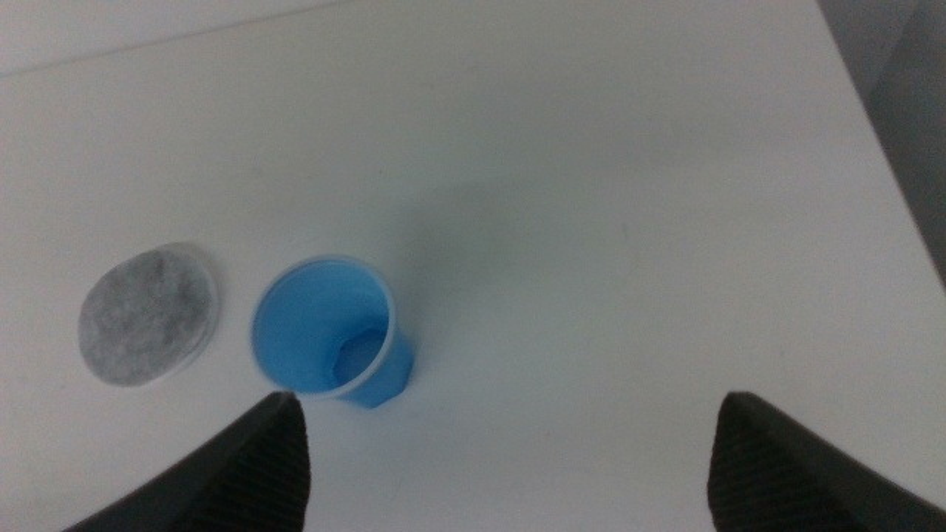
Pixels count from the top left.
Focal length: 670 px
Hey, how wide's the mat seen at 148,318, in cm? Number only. 9.1
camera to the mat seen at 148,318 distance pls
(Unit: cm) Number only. 41.4
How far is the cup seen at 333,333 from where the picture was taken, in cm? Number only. 36.5
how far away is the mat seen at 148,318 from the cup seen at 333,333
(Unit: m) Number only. 0.132
